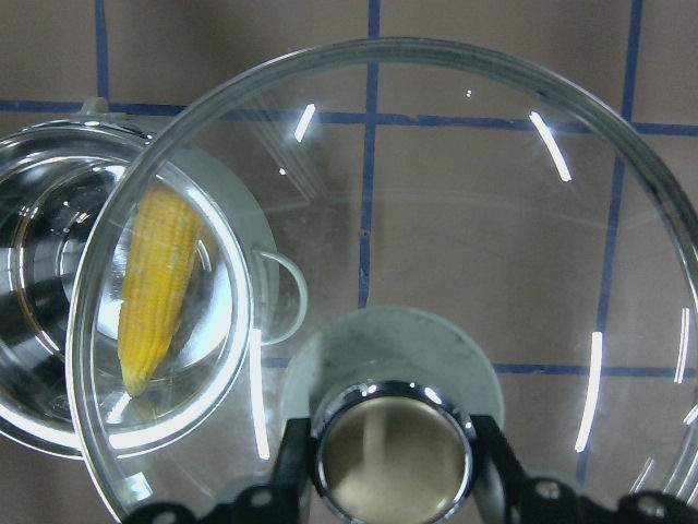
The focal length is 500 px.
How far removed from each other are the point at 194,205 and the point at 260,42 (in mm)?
186

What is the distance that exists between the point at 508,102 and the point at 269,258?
0.267 m

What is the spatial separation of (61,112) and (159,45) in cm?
10.9

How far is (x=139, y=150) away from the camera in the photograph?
34.0cm

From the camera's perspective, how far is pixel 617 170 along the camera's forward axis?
477 millimetres

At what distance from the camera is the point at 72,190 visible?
16.52 inches

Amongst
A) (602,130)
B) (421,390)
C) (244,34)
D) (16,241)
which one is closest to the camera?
(421,390)

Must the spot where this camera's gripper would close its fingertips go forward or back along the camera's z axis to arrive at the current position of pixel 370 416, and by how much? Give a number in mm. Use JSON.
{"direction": "back", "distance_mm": 25}

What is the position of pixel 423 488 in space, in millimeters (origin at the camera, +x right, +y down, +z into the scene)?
(18, 61, 133)

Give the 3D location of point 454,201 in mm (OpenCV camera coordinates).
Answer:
(94, -54, 478)

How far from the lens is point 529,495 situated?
4.32 inches

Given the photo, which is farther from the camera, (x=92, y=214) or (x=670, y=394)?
(x=670, y=394)

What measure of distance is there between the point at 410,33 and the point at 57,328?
404mm

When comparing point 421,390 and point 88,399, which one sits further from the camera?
point 88,399

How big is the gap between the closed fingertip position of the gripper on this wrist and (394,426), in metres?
0.030

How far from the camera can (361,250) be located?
485 mm

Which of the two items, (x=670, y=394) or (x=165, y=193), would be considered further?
(x=670, y=394)

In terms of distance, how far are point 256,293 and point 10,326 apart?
212 mm

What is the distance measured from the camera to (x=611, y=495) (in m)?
0.534

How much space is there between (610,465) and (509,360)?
0.534 feet

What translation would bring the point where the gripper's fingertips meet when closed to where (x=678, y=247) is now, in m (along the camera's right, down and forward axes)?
(0.109, -0.064, 0.027)

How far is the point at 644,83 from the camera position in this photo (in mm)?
461

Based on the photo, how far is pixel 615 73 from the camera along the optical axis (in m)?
0.460

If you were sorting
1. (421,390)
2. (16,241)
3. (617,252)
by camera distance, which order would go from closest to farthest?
(421,390), (16,241), (617,252)

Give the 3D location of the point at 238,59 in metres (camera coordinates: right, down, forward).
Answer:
(-0.105, -0.178, 0.452)

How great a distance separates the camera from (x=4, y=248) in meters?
0.407

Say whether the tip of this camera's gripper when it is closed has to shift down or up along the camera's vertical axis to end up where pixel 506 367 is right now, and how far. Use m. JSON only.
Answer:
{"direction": "down", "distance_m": 0.050}
